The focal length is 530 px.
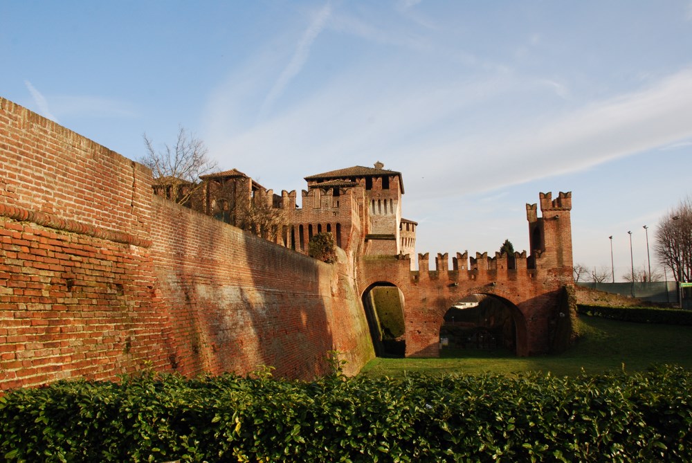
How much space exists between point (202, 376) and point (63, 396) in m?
1.71

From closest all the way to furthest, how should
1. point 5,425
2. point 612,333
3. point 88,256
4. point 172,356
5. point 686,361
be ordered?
point 5,425
point 88,256
point 172,356
point 686,361
point 612,333

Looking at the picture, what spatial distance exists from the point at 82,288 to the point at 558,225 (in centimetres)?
2848

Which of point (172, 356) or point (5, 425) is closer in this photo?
point (5, 425)

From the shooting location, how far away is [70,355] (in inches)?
195

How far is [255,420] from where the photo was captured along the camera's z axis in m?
4.36

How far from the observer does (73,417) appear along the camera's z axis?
14.0 ft

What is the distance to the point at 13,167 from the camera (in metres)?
4.61

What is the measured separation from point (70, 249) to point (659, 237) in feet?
178

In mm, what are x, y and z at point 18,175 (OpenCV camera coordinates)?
(-2884, -493, 4648)

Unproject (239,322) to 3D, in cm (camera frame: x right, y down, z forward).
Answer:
(-206, 175, 1018)

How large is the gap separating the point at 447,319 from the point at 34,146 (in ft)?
147

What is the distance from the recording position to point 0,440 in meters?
4.24

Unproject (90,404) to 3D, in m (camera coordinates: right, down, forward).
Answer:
(-2.07, 1.41, 4.29)

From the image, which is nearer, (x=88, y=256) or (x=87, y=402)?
(x=87, y=402)

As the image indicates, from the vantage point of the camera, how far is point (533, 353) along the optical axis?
28.8 metres

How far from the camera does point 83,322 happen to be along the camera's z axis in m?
5.20

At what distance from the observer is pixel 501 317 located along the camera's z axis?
37.2m

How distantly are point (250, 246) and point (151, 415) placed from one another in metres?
7.45

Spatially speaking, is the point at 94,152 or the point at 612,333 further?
the point at 612,333

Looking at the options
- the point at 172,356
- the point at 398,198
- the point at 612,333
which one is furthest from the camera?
the point at 398,198

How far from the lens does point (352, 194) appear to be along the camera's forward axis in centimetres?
3064

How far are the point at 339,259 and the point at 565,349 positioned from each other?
12.2 m
